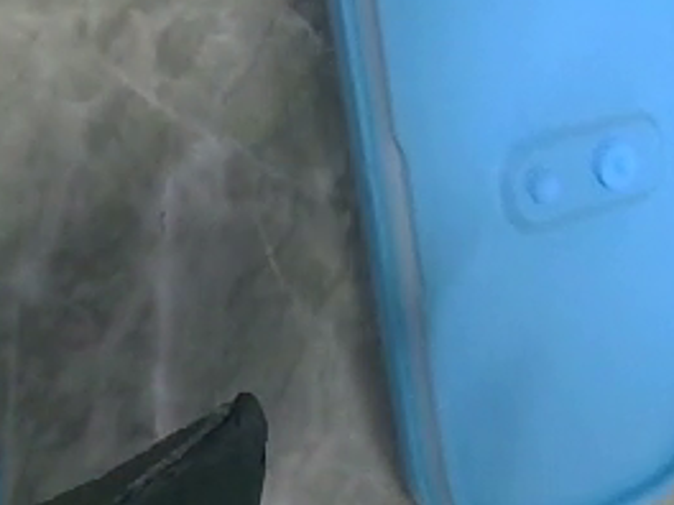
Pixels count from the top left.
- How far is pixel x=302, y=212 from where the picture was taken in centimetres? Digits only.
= 23.5
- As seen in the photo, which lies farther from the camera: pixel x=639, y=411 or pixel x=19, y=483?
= pixel x=639, y=411
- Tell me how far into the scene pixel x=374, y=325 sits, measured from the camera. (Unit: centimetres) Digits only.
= 24.0
